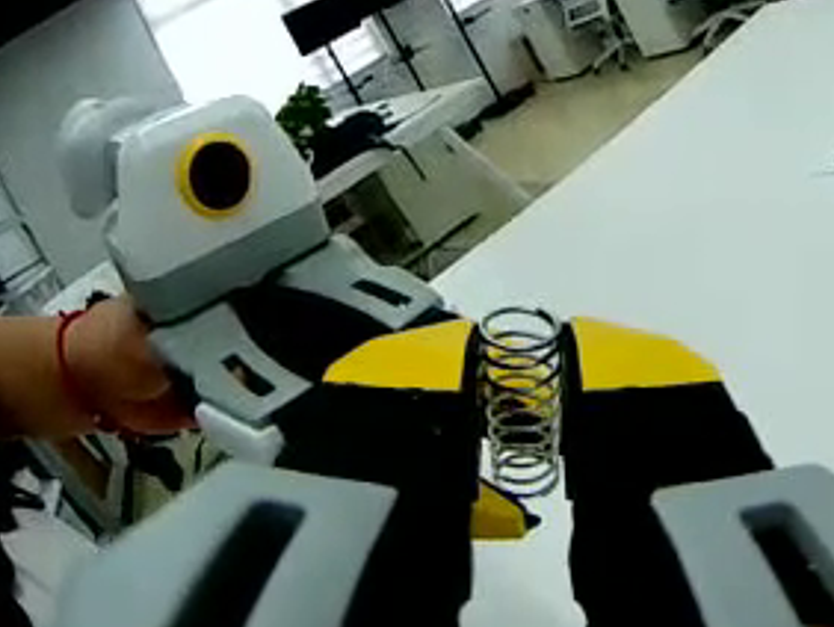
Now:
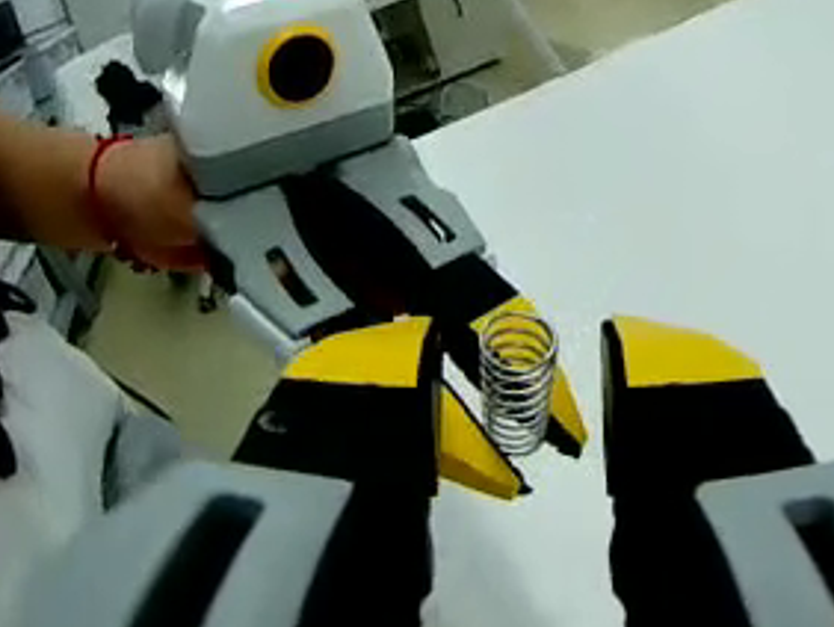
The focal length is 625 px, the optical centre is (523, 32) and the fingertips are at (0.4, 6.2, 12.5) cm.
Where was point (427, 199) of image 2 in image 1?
[376, 278]
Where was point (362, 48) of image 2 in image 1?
[275, 151]
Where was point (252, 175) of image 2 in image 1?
[200, 294]
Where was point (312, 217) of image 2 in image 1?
[262, 320]
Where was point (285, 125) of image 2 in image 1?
[220, 236]
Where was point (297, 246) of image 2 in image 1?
[251, 348]
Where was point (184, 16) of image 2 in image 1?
[108, 155]
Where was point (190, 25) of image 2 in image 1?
[114, 161]
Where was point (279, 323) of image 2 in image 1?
[241, 418]
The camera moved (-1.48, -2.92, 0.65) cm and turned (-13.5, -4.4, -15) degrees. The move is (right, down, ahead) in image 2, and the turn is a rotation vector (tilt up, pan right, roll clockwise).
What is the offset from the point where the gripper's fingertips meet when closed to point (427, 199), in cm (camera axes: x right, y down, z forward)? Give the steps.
Same point in image 1: (376, 278)
Lens distortion: too large to triangulate
Depth: about 20.8 cm
Right of the camera: about -3.3 cm
Down from the camera: about 5.8 cm
Offset = (right, down, depth) - fingertips = (-3.3, 5.8, 20.8) - (0.4, 6.2, 12.5) = (-3.7, -0.4, 8.3) cm
If I closed now, would that point be between the fingertips? no
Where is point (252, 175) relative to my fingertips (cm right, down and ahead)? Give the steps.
Same point in image 1: (200, 294)
Lens distortion: too large to triangulate
Depth: about 19.4 cm
Right of the camera: about -9.2 cm
Down from the camera: about 4.9 cm
Offset = (right, down, depth) - fingertips = (-9.2, 4.9, 19.4) - (0.4, 6.2, 12.5) = (-9.6, -1.3, 6.9) cm
If I closed now, would that point be between the fingertips? no
